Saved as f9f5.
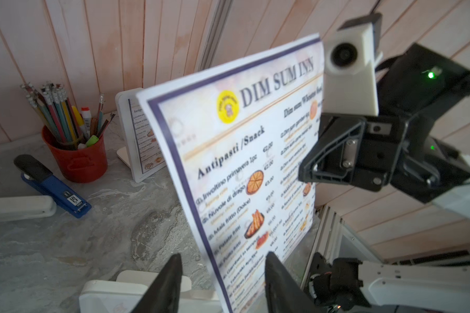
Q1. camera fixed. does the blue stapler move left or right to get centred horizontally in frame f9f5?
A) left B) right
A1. B

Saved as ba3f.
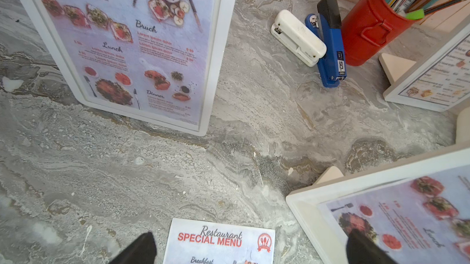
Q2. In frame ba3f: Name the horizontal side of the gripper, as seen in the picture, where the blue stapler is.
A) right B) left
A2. A

